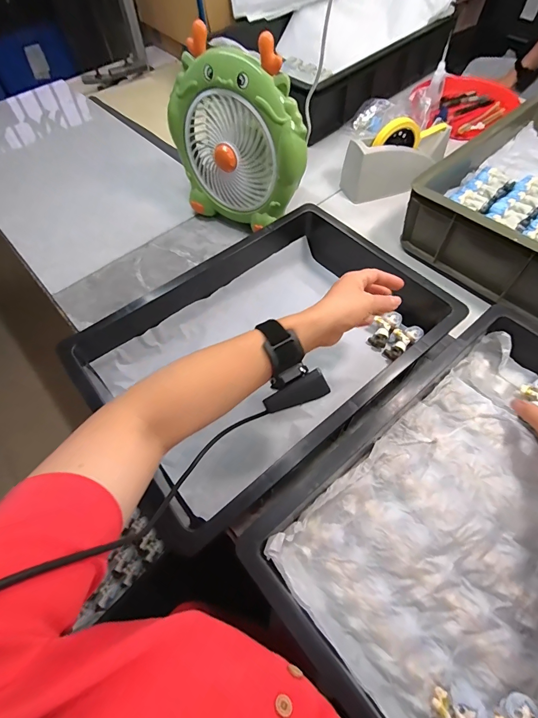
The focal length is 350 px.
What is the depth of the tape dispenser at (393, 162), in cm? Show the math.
Edge pixels: (339, 182), (450, 128)
True span ≈ 24.7 cm
Span in pixels = √((450 - 339)² + (182 - 128)²) = 123 px
Depth = focal length × true span / span in pixels = 350 × 24.7 / 123 = 70.3 cm
